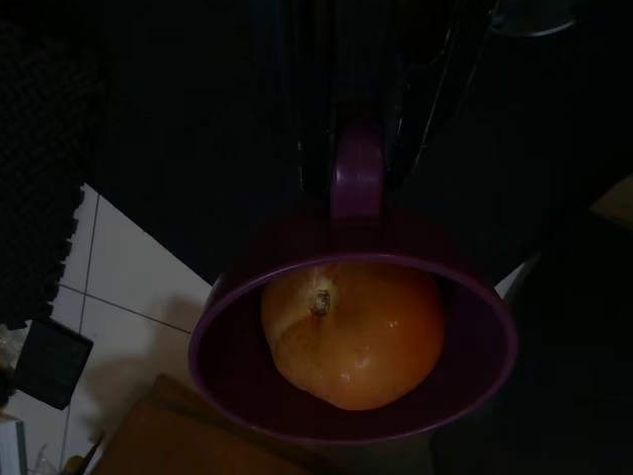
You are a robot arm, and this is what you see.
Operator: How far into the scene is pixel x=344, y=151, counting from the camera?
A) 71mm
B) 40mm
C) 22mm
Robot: A
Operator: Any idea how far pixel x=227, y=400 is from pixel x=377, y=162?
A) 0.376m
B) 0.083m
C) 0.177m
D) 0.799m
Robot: B
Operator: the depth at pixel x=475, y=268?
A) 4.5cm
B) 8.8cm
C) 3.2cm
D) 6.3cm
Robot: B
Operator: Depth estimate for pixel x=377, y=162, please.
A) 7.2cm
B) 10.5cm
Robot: A
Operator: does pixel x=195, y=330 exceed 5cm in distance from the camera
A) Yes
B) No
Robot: A
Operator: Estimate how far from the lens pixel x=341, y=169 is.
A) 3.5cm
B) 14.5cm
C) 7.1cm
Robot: C
